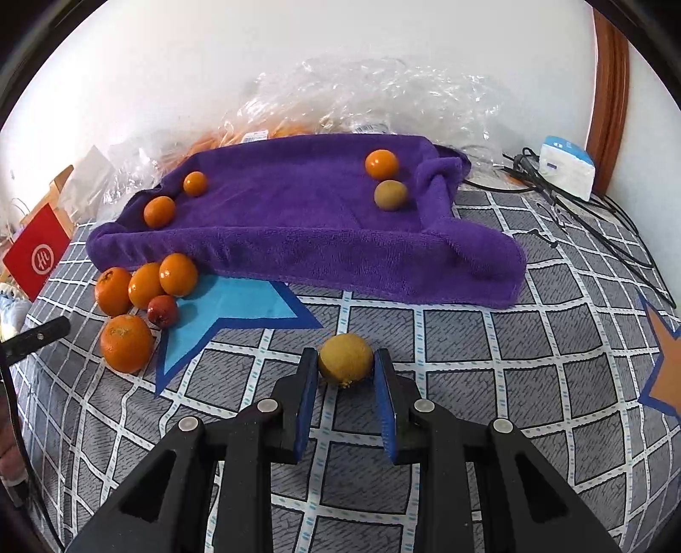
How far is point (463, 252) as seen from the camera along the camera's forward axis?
0.130 meters

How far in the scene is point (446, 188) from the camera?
0.176m

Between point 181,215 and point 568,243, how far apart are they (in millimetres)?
394

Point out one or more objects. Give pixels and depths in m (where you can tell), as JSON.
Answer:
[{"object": "checked sheet", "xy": [447, 353], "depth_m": 0.126}, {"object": "yellow fruit", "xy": [346, 358], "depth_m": 0.107}, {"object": "towel", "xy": [297, 221]}]

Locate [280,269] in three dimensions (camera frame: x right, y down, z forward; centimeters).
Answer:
(-4.1, -1.3, 16.1)

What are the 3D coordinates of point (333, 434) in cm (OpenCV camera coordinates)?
(-0.5, 6.4, 10.4)

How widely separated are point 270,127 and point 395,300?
0.346 meters

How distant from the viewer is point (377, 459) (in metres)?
0.094

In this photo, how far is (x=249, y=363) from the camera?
131mm

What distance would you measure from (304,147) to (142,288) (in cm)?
24.0

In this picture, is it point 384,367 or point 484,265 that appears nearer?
point 384,367

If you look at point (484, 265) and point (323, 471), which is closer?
point (323, 471)

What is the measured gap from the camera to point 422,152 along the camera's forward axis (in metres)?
0.242

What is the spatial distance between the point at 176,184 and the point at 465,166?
356 mm

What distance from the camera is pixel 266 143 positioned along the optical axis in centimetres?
28.9

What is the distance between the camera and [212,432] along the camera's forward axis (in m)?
0.064

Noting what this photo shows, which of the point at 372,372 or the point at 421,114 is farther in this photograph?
the point at 421,114

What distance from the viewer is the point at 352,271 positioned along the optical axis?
0.490 ft
